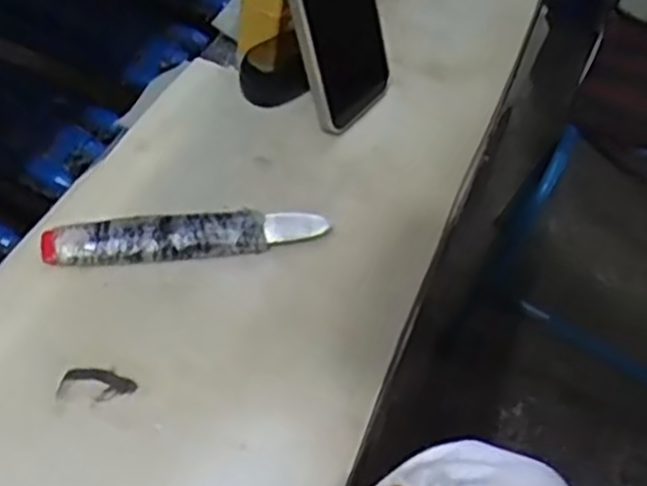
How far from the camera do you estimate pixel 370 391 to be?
40.6 centimetres

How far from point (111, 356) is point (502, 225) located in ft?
4.588

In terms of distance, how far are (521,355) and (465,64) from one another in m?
0.955

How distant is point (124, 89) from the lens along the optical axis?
0.638 meters

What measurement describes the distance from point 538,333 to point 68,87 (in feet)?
3.596

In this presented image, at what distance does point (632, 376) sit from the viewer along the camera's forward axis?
124.6cm

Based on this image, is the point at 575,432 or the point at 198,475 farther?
the point at 575,432

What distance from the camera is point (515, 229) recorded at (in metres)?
1.727

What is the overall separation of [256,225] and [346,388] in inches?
4.24

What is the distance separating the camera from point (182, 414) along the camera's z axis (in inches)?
15.00

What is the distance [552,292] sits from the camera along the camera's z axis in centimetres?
176.4

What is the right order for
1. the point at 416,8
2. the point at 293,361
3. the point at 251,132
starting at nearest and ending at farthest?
the point at 293,361, the point at 251,132, the point at 416,8

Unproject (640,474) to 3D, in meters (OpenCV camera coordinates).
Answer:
(0.499, 0.366, 1.284)

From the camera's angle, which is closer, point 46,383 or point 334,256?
point 46,383

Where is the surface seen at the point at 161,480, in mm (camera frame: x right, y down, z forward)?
(-76, 111, 361)

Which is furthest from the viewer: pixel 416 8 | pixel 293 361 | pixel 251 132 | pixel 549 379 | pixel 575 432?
pixel 549 379

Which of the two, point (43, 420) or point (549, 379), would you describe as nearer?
point (43, 420)

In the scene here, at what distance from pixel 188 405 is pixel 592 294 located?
1.527m

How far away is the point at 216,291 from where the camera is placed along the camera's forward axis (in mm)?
431

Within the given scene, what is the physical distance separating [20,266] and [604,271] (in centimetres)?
154.4

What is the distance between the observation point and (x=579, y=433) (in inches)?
51.02

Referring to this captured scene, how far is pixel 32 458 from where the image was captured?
357mm

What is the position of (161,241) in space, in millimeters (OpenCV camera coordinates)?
(-92, -1, 432)
